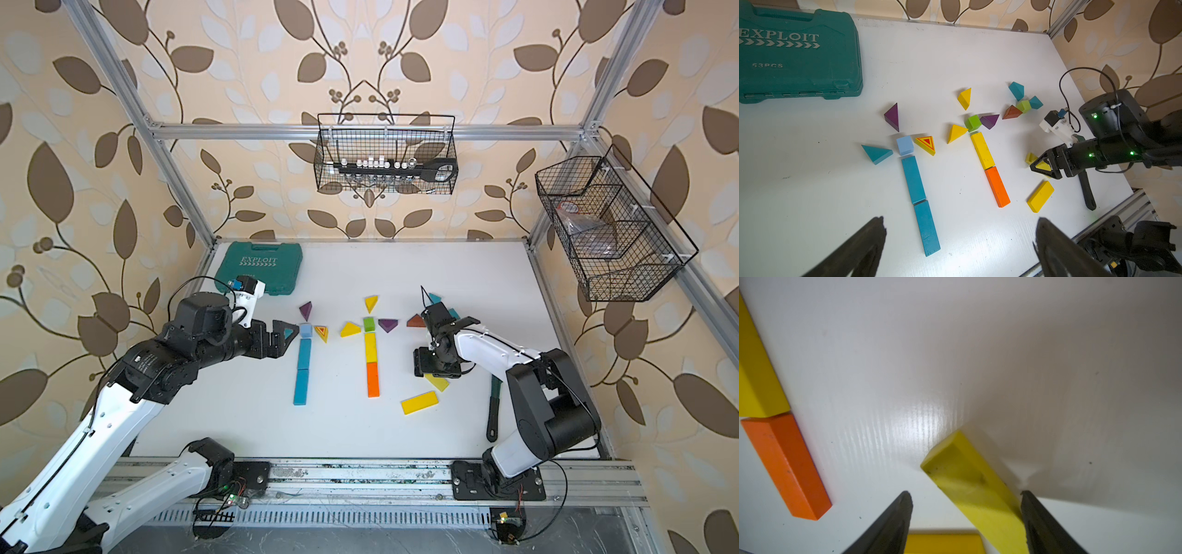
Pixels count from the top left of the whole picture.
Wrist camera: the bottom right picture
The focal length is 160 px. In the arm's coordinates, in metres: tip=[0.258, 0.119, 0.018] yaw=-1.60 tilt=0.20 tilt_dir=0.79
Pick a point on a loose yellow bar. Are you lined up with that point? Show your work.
Loose yellow bar: pixel (968, 483)
Spot straight below the gripper: (965, 500)
Gap right in the picture ≈ 0.003 m
Gap up in the picture ≈ 0.013 m
Picture right, in the arm's axes = (cos(yaw), sin(yaw)) = (cos(-1.60), sin(-1.60)) = (-0.029, -1.000)
Picture up, in the arm's axes = (-sin(yaw), cos(yaw)) = (1.000, -0.029)
Move = gap right * picture right + gap up * picture up = 0.003 * (-0.029, -1.000) + 0.013 * (1.000, -0.029) = (0.013, -0.003) m
Goal = tip + move = (0.258, 0.119) + (0.013, -0.003) = (0.271, 0.116) m
Length of the move = sqrt(0.013^2 + (-0.003)^2) = 0.013 m
Lined up (within 0.02 m)? 0.013 < 0.02, so yes
